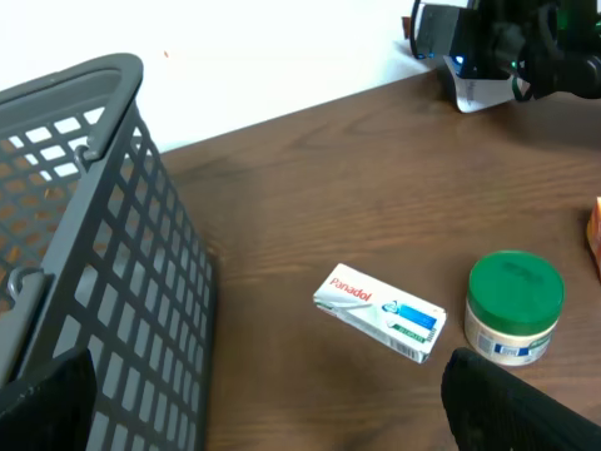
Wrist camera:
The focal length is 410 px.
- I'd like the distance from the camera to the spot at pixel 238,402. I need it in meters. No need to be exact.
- 0.40 meters
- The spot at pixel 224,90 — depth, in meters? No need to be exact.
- 0.68 meters
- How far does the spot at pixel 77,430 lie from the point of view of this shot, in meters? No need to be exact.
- 0.08 meters
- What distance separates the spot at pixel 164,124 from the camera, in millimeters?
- 712 millimeters
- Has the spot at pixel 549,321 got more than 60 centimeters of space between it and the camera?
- No
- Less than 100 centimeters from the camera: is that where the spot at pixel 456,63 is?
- Yes
